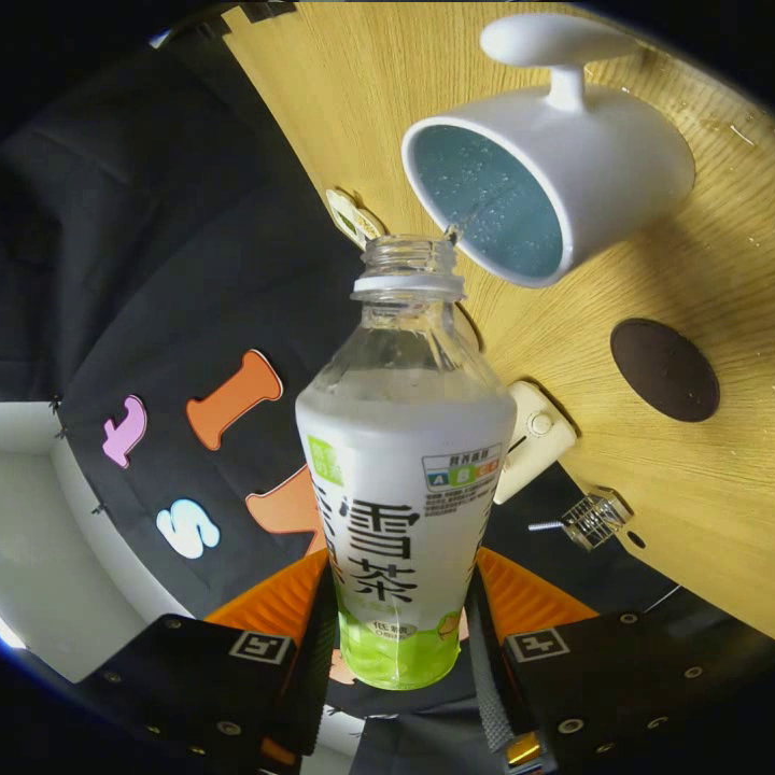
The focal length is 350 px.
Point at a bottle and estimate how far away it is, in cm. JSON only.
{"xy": [405, 407], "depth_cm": 7.6}
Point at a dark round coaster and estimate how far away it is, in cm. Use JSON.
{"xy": [663, 364], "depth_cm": 19.6}
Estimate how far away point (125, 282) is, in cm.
92.8
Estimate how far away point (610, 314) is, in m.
0.217
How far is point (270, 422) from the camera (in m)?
0.838
